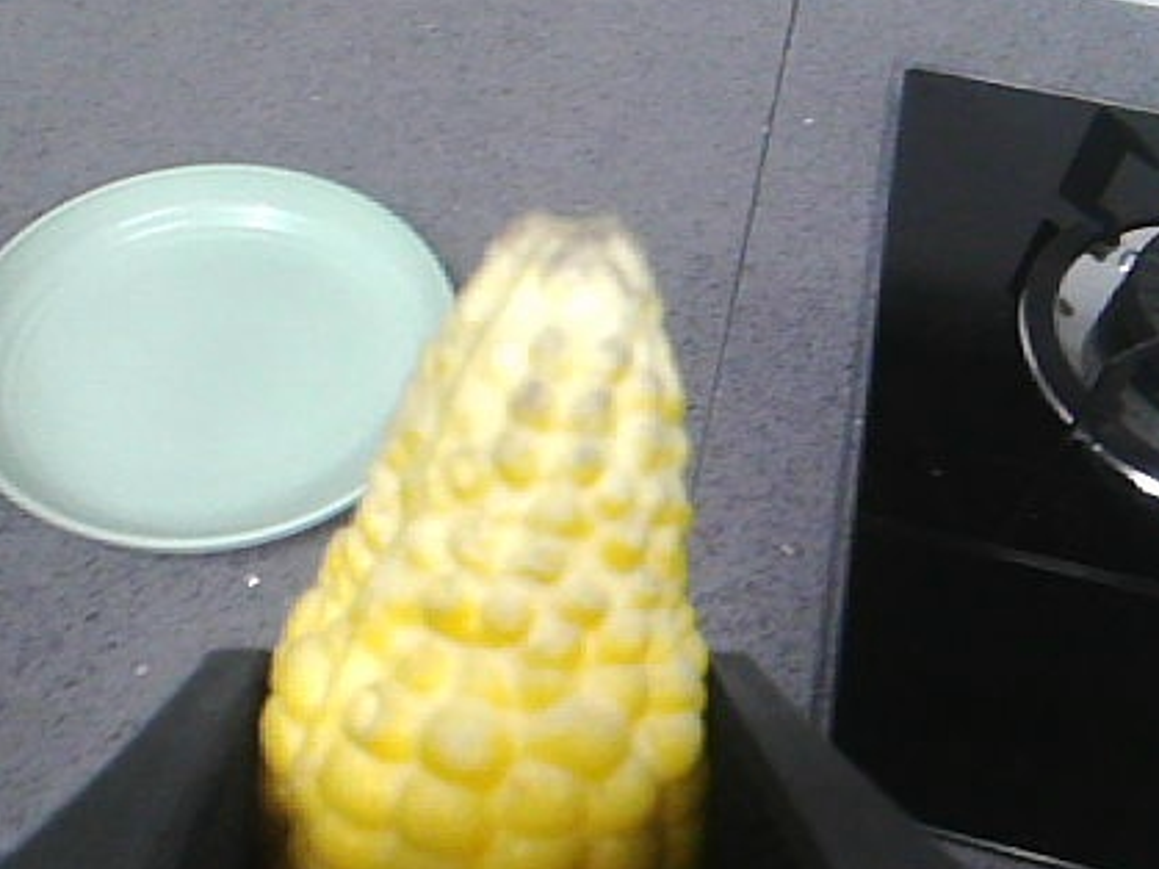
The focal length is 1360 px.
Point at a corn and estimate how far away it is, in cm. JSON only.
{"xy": [488, 732], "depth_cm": 9.5}
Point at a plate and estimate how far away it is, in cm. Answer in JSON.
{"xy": [181, 363], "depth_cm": 55.9}
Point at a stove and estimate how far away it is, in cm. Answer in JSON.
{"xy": [1102, 673], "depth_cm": 49.0}
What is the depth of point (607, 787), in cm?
9.7
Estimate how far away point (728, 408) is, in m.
0.565
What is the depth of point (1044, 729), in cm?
47.5
